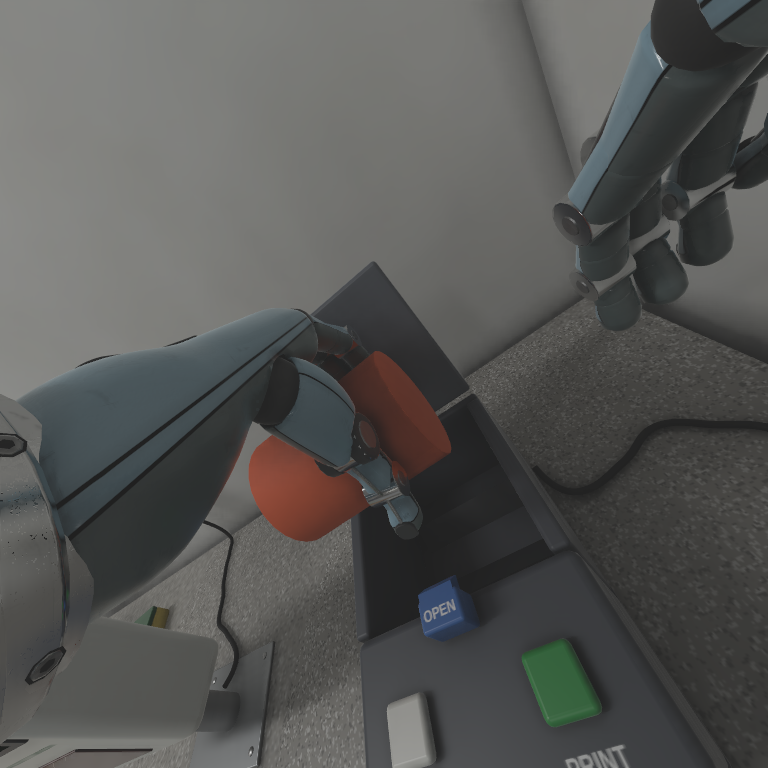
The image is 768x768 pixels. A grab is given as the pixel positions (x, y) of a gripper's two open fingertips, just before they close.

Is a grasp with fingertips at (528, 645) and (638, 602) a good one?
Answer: No

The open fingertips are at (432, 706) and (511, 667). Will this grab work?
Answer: No

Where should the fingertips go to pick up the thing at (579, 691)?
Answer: [[514, 699], [612, 663]]

